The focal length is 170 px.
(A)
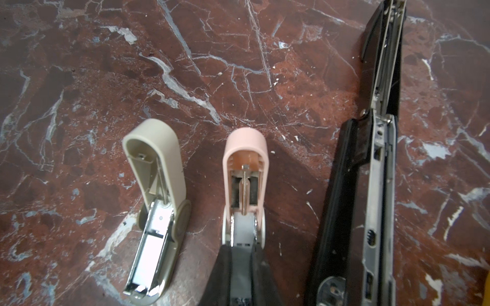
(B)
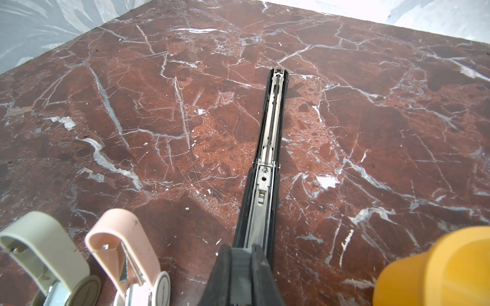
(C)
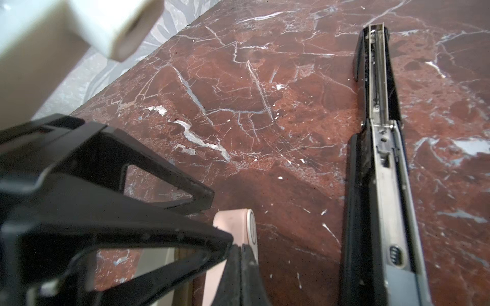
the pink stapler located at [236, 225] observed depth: 11.5 cm.
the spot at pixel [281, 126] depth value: 18.8 cm.
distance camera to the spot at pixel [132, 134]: 26.0 cm.
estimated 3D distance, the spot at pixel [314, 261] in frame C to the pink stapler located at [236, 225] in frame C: 5.8 cm.
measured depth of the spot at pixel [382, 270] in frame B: 13.5 cm.
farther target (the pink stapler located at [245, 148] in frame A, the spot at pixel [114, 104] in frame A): The spot at pixel [114, 104] in frame A.
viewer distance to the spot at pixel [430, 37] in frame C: 19.9 cm.
